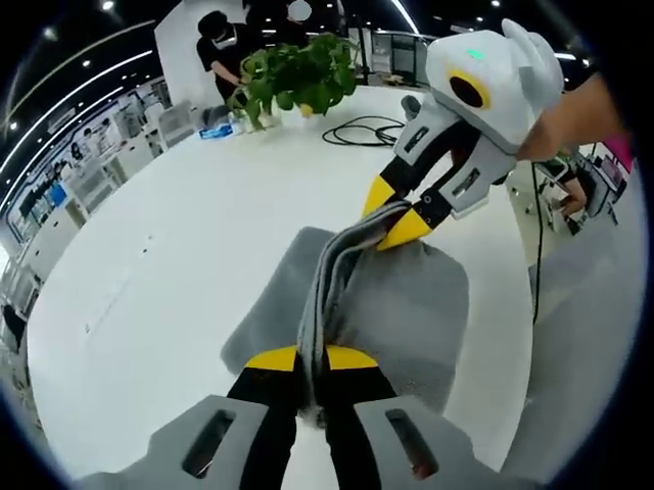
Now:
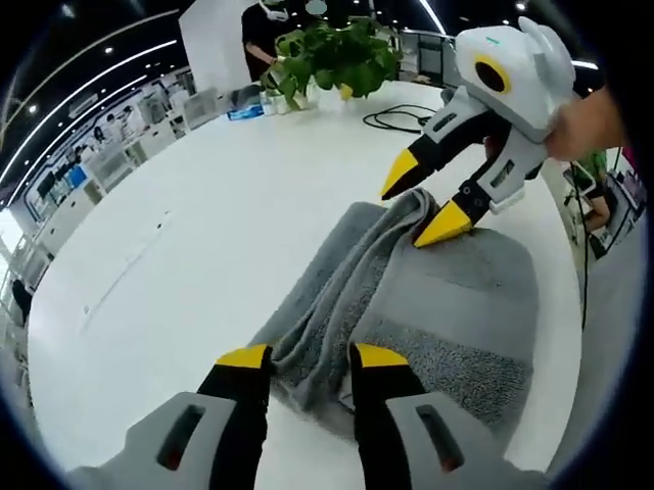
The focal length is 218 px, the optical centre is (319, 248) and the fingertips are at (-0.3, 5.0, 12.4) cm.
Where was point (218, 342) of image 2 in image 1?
[203, 350]
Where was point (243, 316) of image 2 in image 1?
[220, 326]
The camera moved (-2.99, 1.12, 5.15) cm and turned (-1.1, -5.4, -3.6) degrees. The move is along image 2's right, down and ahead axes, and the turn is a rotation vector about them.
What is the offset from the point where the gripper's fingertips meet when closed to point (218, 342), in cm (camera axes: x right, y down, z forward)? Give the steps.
In image 1: (203, 350)
Lens distortion: too large to triangulate
Depth ~ 15.2 cm
Right of the camera ~ -8.3 cm
Down from the camera ~ 7.7 cm
From the fingertips = (right, down, depth) - fingertips = (-8.3, 7.7, 15.2) - (-0.3, 5.0, 12.4) = (-8.0, 2.7, 2.8) cm
Would the fingertips close on that exact spot? no
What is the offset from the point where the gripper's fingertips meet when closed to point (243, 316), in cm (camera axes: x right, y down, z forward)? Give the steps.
In image 1: (220, 326)
Lens distortion: too large to triangulate
Depth ~ 16.6 cm
Right of the camera ~ -6.3 cm
Down from the camera ~ 5.7 cm
From the fingertips = (right, down, depth) - fingertips = (-6.3, 5.7, 16.6) - (-0.3, 5.0, 12.4) = (-6.0, 0.7, 4.2) cm
Would the fingertips close on that exact spot? no
